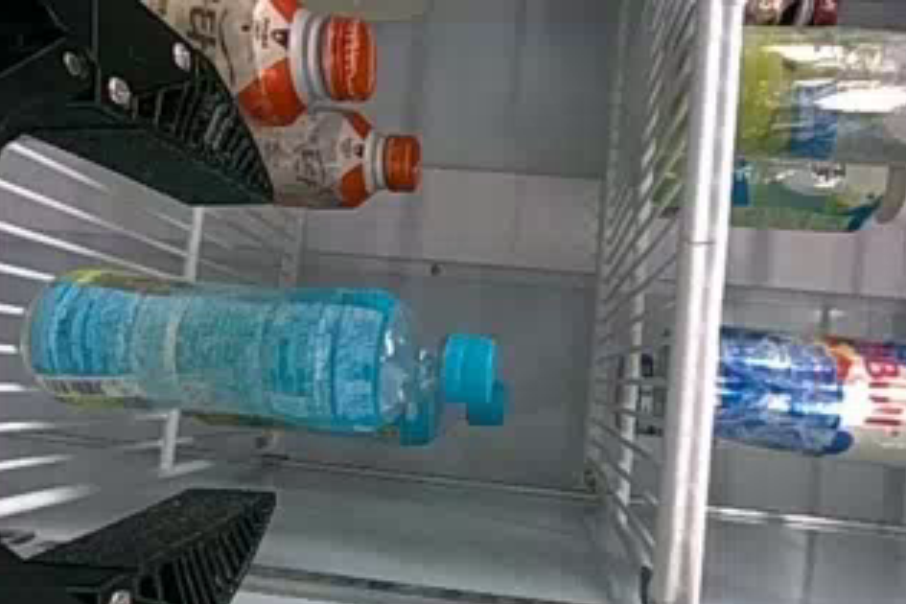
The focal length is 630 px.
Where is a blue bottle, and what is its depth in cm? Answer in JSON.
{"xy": [260, 355], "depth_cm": 25.6}
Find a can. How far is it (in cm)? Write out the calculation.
Position in the image: (878, 398)
Endpoints: (868, 459), (878, 341)
Size in pixels = √((878 - 868)² + (459 - 341)²) = 118 px
Physical size ≈ 4.7 cm
Distance = focal length × physical size / size in pixels = 630 × 4.7 / 118 = 25.1 cm
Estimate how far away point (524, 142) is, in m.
0.57
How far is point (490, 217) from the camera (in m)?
0.56
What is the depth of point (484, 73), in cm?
57.8
